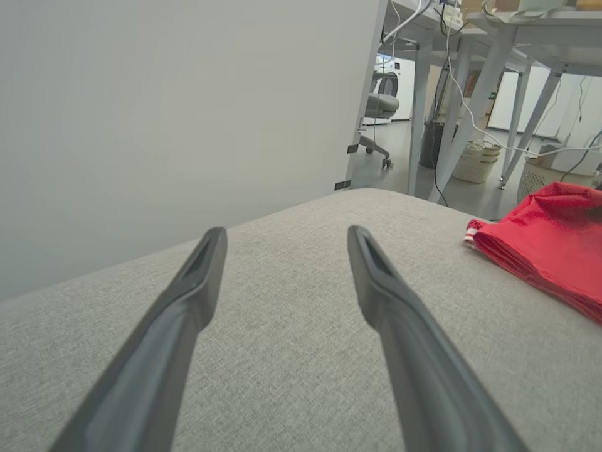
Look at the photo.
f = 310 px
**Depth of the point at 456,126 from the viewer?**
128.7cm, roughly.

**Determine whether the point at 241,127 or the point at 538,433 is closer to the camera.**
Closer: the point at 538,433

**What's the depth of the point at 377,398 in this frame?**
17.6cm.

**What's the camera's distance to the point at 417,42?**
Around 115.0cm.

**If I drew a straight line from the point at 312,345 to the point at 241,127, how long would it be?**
About 42.3cm.

